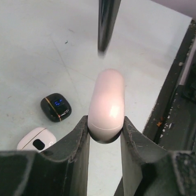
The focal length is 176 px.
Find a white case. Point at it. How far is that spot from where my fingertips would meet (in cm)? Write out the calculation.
Where the fingertips would meet: pixel (106, 119), depth ≈ 14.9 cm
White case: pixel (107, 98), depth ≈ 12.2 cm
Forward = object depth - fingertip depth = 12.2 - 14.9 = -2.7 cm
Right of the fingertips ≈ 0.1 cm
Down from the fingertips ≈ -1.8 cm
Straight-line distance = √(forward² + right² + down²) = √((-2.7)² + 0.1² + (-1.8)²) = 3.2 cm
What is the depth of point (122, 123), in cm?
11.9
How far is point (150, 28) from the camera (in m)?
0.518
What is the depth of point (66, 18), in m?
0.479
